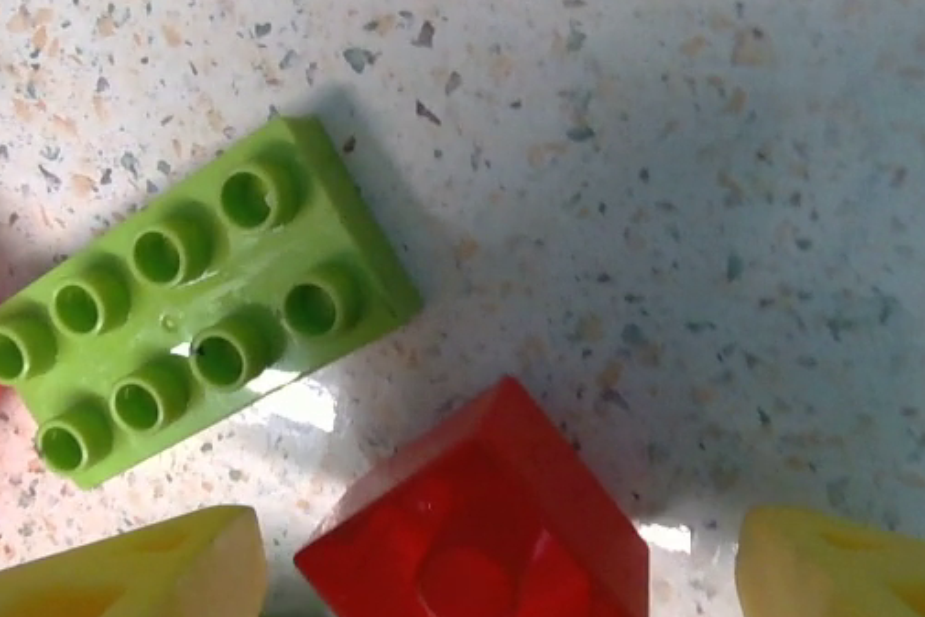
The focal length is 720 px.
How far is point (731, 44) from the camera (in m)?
0.09
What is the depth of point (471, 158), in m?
0.10
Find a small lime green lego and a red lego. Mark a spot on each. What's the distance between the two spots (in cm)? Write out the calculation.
Small lime green lego: at (259, 271), depth ≈ 9.6 cm
Red lego: at (478, 559), depth ≈ 8.6 cm
Difference in the image plane ≈ 4.5 cm
Depth difference = 9.6 − 8.6 = 1.0 cm
Distance = √(difference in the image plane² + depth difference²) = √(4.5² + 1.0²) = 4.6 cm
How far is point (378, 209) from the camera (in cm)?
10.1
